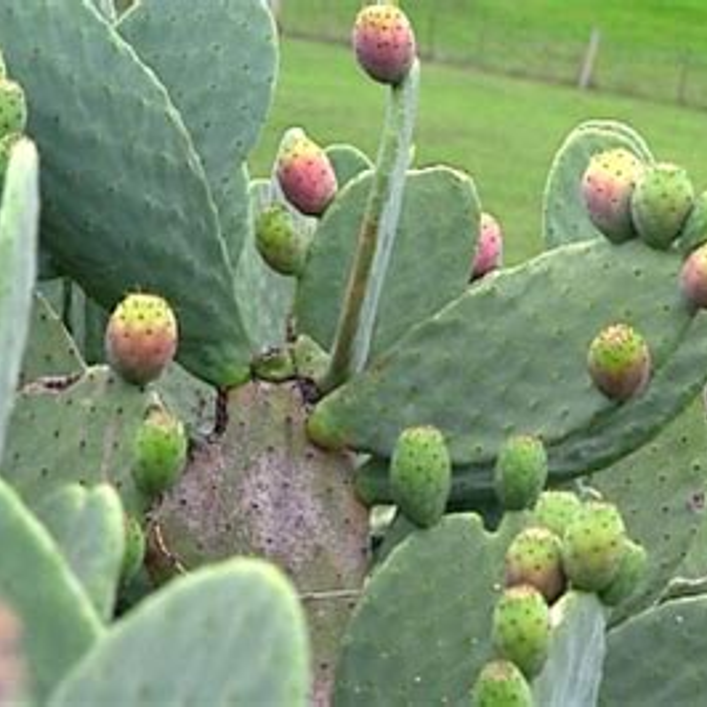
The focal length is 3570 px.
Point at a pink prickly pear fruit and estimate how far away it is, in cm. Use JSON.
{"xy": [612, 192], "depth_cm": 277.8}
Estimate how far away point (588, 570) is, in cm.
246.0
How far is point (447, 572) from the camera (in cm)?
266.9
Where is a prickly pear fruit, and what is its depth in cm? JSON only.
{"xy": [421, 474], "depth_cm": 272.9}
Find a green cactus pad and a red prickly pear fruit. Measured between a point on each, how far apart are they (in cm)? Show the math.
Green cactus pad: pixel (514, 384), depth: about 288.0 cm
Red prickly pear fruit: pixel (142, 338), depth: about 248.6 cm
Offset in the image plane: about 28.2 cm
Depth offset = 288.0 - 248.6 = 39.4 cm
Total distance = sqrt(offset in the image plane^2 + depth offset^2) = sqrt(28.2^2 + 39.4^2) = 48.5 cm
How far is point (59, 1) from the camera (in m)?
2.692
